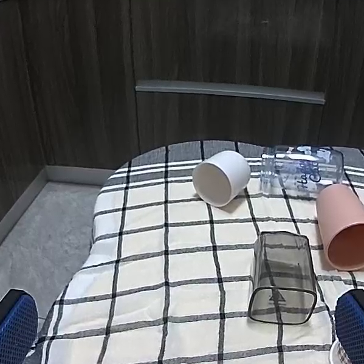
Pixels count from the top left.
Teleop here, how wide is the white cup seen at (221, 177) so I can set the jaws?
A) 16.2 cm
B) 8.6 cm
B

